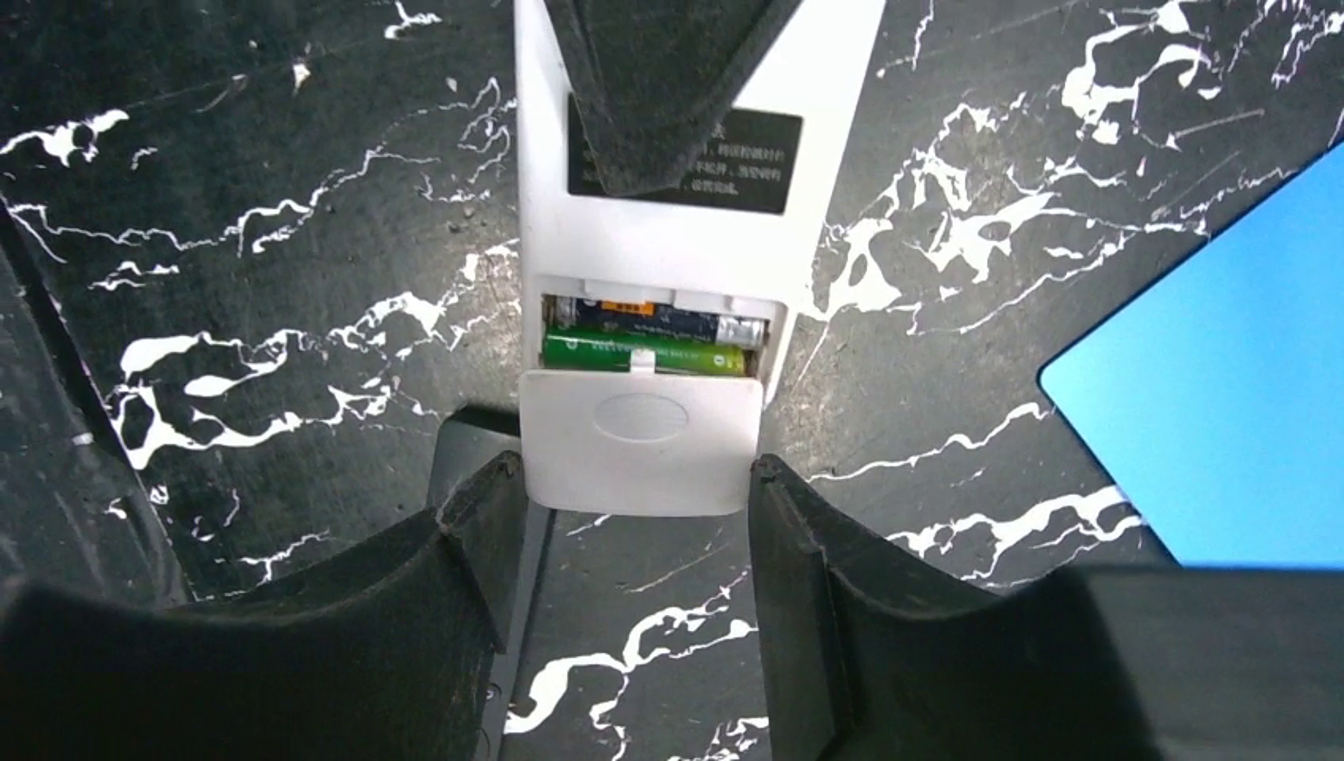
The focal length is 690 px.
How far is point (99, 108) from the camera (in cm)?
19.4
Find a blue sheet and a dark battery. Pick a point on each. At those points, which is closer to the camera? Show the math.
Blue sheet: at (1197, 389), depth ≈ 21.7 cm
Dark battery: at (664, 321), depth ≈ 13.3 cm
Comparison: 13.3 < 21.7
Closer to the camera: dark battery
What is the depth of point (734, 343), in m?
0.135
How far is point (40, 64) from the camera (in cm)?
19.2
